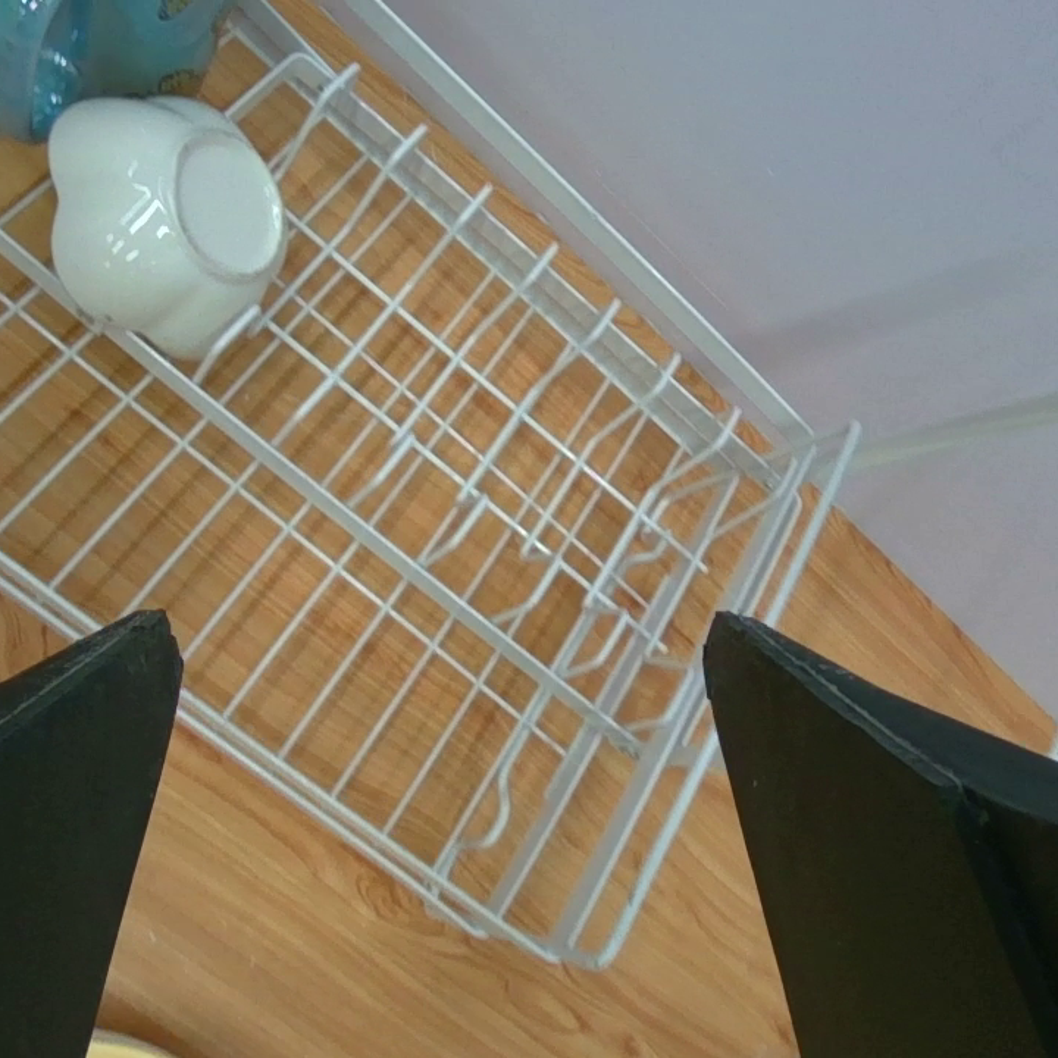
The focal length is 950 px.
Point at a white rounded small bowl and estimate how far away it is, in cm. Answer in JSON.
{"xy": [171, 207], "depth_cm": 31.8}
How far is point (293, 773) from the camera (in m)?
0.364
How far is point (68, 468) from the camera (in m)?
0.390
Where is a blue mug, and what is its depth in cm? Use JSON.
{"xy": [66, 49], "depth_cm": 32.6}
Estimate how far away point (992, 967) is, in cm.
7.1
